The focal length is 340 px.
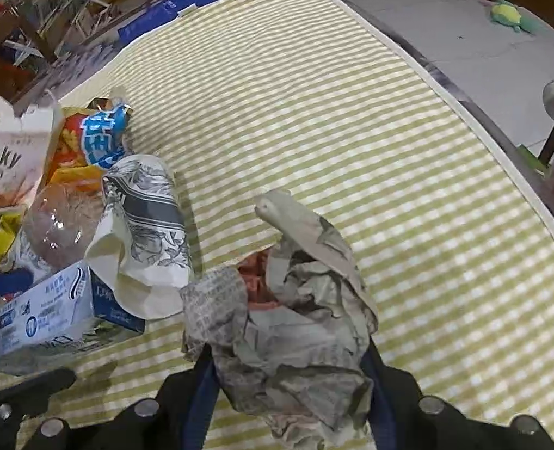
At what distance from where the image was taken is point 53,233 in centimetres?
18.3

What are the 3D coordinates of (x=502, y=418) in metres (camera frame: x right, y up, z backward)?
(0.108, -0.090, -0.113)

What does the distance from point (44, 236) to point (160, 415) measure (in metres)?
0.174

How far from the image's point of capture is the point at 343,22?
282 mm

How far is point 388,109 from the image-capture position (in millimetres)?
215

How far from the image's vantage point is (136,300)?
0.560 feet

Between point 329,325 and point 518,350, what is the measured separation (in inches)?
4.52

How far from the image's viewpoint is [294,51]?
0.273m

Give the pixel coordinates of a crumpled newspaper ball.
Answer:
(291, 308)

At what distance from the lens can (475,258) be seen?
154 millimetres

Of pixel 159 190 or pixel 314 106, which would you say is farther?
pixel 314 106

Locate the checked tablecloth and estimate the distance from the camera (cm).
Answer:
[401, 178], 18.8 cm

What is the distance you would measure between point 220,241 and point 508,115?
1.342 metres

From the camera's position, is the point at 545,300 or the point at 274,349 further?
the point at 545,300

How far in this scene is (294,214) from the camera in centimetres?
10.6

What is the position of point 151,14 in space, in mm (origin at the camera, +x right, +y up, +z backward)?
(-197, 336, -425)

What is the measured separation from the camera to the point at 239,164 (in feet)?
0.738

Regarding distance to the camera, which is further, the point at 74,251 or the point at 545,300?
the point at 74,251
